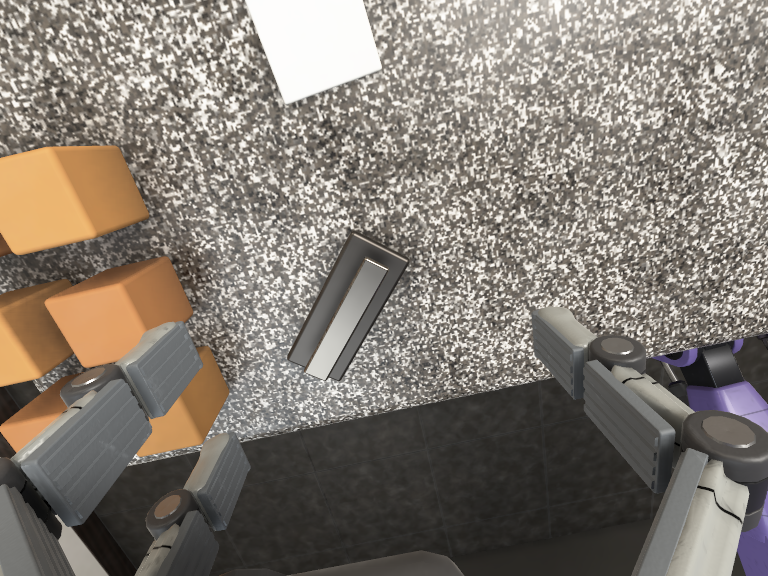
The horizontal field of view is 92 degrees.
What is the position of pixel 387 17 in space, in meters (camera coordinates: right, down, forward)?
(0.002, -0.150, 0.206)

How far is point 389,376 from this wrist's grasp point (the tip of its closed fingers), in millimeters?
147

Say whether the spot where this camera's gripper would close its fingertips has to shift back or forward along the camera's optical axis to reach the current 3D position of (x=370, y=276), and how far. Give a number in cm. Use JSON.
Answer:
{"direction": "forward", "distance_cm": 8.5}

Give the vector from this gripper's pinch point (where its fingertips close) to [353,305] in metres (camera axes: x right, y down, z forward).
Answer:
(-0.016, -0.020, 0.091)

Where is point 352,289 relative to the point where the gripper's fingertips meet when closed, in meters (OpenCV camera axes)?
(-0.016, -0.031, 0.087)

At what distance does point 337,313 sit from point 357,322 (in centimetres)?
1.5

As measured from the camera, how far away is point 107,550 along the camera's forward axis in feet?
4.395

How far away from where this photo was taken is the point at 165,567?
109 mm

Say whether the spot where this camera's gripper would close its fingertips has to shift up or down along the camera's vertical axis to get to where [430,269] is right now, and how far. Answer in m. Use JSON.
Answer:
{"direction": "up", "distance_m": 0.045}

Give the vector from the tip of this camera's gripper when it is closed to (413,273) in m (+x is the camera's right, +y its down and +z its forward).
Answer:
(0.025, -0.042, 0.111)

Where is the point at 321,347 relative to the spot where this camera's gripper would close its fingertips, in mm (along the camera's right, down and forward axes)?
(-38, 9, 102)

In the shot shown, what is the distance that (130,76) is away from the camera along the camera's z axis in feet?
0.692

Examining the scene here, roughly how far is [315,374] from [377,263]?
0.300ft

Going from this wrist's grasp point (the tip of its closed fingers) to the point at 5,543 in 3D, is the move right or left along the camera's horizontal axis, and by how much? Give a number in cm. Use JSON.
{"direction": "left", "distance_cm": 5.7}

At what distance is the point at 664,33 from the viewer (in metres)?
0.216

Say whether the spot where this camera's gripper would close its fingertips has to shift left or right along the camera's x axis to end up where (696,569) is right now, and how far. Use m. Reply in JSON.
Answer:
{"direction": "right", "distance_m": 0.056}

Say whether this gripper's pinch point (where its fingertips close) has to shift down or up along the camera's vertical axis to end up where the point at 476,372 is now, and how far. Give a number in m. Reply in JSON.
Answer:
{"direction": "down", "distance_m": 0.035}

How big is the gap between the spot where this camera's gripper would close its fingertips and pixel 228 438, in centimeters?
6.8

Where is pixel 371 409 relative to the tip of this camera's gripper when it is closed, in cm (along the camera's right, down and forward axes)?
(-0.6, 6.7, 15.3)

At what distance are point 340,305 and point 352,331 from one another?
0.020 metres
